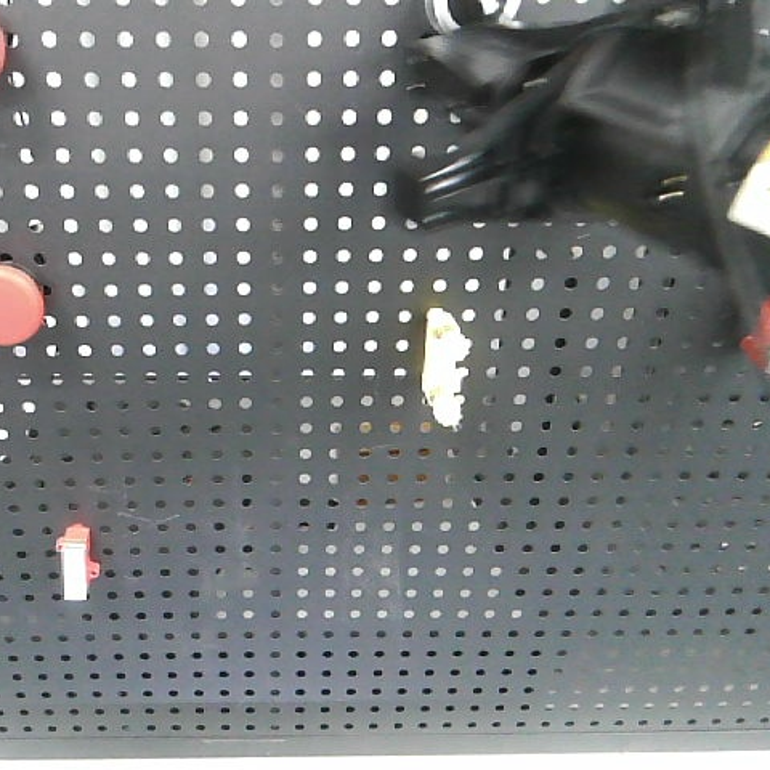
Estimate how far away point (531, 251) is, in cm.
37.7
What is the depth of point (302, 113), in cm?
34.6
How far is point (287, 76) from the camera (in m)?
0.340
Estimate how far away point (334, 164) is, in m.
0.357
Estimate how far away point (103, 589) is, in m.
0.460
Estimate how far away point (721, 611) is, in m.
0.472
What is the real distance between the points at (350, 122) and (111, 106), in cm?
10.5
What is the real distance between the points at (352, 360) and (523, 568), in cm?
16.9
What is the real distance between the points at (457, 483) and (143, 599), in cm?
19.4
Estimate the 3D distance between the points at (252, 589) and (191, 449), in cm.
10.0
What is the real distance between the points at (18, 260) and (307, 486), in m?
0.189
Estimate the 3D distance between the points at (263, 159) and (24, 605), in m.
0.291
